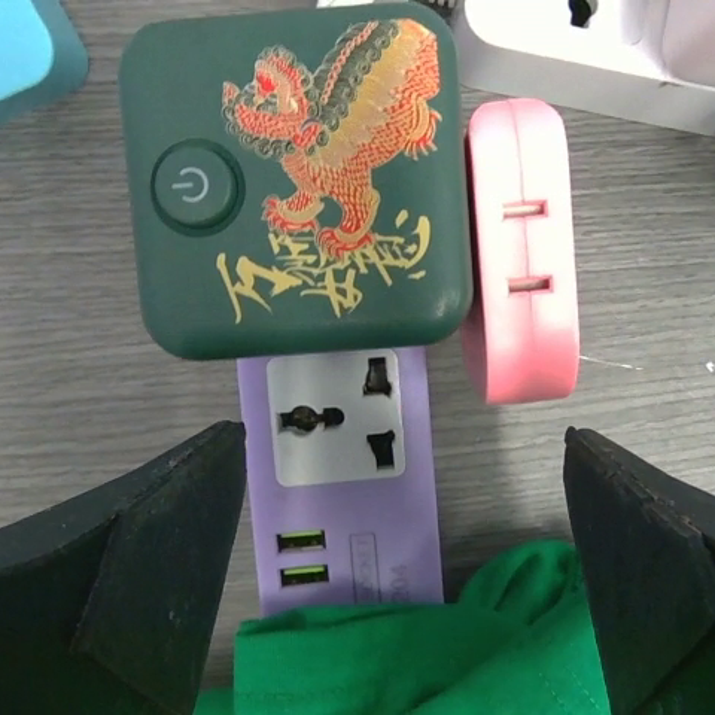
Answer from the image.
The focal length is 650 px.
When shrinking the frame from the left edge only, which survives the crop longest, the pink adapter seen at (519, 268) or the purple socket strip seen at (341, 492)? The pink adapter.
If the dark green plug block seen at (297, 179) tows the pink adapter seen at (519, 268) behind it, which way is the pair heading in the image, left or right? Left.
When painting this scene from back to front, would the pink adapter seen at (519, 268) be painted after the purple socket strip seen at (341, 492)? Yes.
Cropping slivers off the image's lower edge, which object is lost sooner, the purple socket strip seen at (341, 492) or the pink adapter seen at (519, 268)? The purple socket strip.
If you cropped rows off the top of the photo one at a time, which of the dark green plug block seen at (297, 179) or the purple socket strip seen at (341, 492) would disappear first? The dark green plug block.
